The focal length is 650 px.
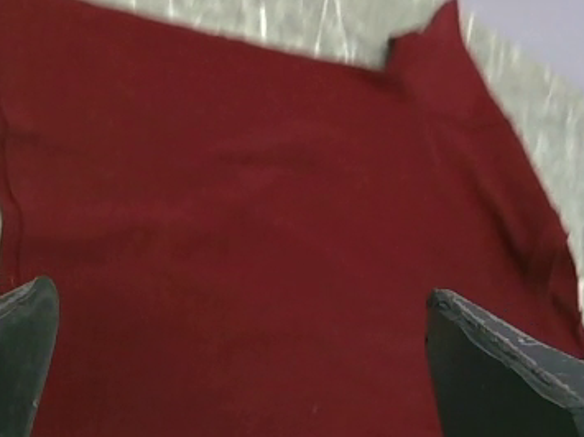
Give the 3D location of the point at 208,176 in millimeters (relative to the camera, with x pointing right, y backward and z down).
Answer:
(-60, -459, -30)

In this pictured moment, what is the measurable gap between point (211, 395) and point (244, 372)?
0.098 feet

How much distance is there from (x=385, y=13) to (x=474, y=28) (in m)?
0.17

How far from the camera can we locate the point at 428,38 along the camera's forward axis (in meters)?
0.69

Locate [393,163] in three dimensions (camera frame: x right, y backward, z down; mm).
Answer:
(93, -600, -51)

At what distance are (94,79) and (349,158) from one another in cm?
23.1

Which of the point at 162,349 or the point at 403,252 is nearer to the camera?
the point at 162,349

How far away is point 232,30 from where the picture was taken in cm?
53.2

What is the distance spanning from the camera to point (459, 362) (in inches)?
4.92

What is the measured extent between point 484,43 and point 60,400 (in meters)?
0.67

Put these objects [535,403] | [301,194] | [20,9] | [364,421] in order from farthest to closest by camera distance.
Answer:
1. [301,194]
2. [364,421]
3. [20,9]
4. [535,403]

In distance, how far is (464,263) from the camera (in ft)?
2.02

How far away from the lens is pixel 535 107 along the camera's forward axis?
837 millimetres

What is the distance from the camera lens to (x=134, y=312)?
38.8 centimetres

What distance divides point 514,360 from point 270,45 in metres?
0.49

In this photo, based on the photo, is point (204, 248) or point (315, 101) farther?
point (315, 101)

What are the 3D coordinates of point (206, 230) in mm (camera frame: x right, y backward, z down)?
(-59, -442, 9)

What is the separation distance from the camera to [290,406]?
0.44 m

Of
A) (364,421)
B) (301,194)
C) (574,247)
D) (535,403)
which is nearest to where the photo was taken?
(535,403)

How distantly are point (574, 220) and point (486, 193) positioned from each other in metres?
0.20

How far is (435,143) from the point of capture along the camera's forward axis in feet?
2.13

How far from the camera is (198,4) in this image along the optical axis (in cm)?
51.8

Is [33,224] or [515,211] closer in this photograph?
[33,224]
